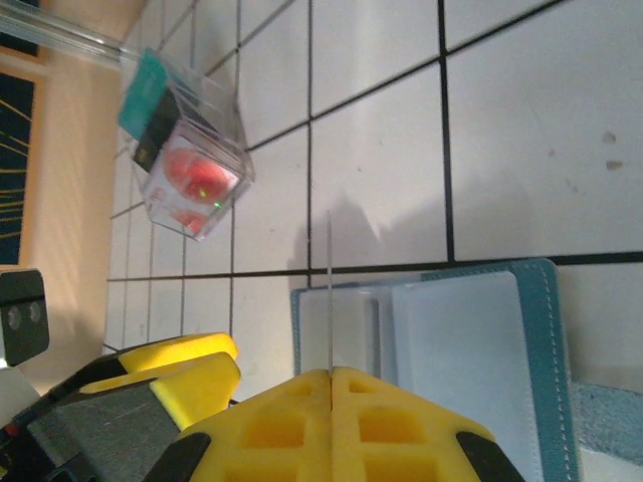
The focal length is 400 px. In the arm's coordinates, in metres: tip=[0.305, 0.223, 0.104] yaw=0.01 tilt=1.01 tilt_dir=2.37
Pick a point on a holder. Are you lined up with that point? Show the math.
Holder: pixel (462, 341)
Going straight down, the gripper lands at: (503, 359)
Gap right in the image ≈ -0.016 m
Gap up in the image ≈ 0.006 m
Image right, in the arm's axes = (cos(yaw), sin(yaw)) = (cos(0.01), sin(0.01)) = (1.000, 0.010)
Image up, in the arm's axes = (-sin(yaw), cos(yaw)) = (-0.010, 1.000)
Move = gap right × image right + gap up × image up = -0.016 × (1.000, 0.010) + 0.006 × (-0.010, 1.000) = (-0.016, 0.006) m
Goal = tip + move = (0.305, 0.223) + (-0.016, 0.006) = (0.289, 0.229) m
Distance to move = √((-0.016)² + 0.006²) = 0.017 m
Lined up (within 0.02 m)? 0.017 < 0.02, so yes
